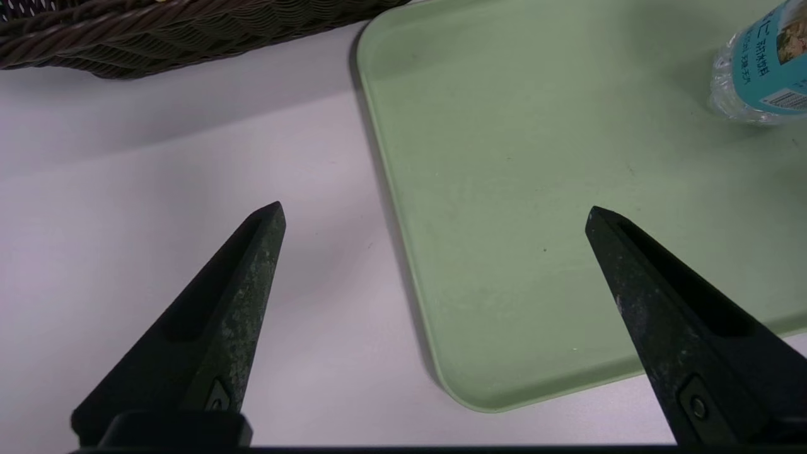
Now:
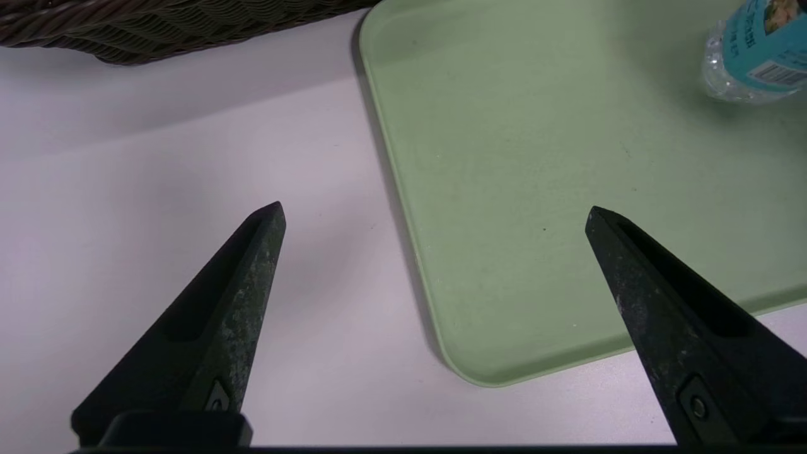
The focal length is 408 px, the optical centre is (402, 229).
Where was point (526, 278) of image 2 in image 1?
[526, 300]
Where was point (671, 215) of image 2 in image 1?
[676, 237]
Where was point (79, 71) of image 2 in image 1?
[75, 85]
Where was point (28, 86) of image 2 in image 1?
[25, 100]
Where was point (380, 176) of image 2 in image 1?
[377, 194]
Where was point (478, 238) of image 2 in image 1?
[477, 258]
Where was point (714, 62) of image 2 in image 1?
[723, 83]
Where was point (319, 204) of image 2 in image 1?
[316, 222]
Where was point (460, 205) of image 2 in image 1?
[459, 224]
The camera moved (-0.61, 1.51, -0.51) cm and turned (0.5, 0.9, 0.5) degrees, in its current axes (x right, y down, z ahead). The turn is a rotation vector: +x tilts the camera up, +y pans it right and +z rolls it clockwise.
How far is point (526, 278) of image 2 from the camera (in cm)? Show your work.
Same point in image 1: (526, 300)
Lens distortion: small
Corrected for the turn = (526, 300) rotated by (-0.5, -0.9, -0.5) degrees = (520, 302)
Parallax in y = 302 - 278 = 24 px
Pixels from centre = 302 - 229 = 73 px
Depth = (focal length · move down - pixels from centre · move ahead) / parallax = (408 · 1.51 - 73 · (-0.51)) / 24 = (616.08 - (-37.23)) / 24 = 653.31 / 24 = 27.2 cm
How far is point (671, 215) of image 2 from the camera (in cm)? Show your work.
Same point in image 1: (676, 237)
Lens distortion: small
Corrected for the turn = (676, 237) rotated by (-0.5, -0.9, -0.5) degrees = (667, 238)
Parallax in y = 238 - 215 = 23 px
Pixels from centre = 238 - 229 = 9 px
Depth = (focal length · move down - pixels from centre · move ahead) / parallax = (408 · 1.51 - 9 · (-0.51)) / 23 = (616.08 - (-4.59)) / 23 = 620.67 / 23 = 27.0 cm
